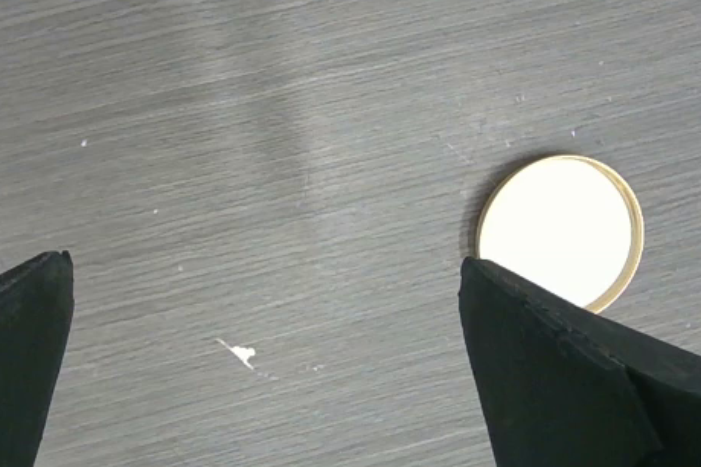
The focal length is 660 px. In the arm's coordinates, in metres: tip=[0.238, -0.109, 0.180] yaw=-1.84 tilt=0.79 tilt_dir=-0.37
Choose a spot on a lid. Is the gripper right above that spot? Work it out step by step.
Lid: pixel (560, 226)
Spot straight below the gripper: (232, 193)
Error right in the picture ≈ 0.164 m
Error up in the picture ≈ -0.017 m
Picture right, in the arm's axes = (cos(yaw), sin(yaw)) = (cos(-1.84), sin(-1.84)) = (-0.266, -0.964)
Picture up, in the arm's axes = (-sin(yaw), cos(yaw)) = (0.964, -0.266)
Move = error right × picture right + error up × picture up = 0.164 × (-0.266, -0.964) + (-0.017) × (0.964, -0.266) = (-0.060, -0.154) m
Goal = tip + move = (0.238, -0.109) + (-0.060, -0.154) = (0.178, -0.263) m
Distance to move = √((-0.060)² + (-0.154)²) = 0.165 m
Lined up (within 0.02 m)? 0.165 ≥ 0.02, so no
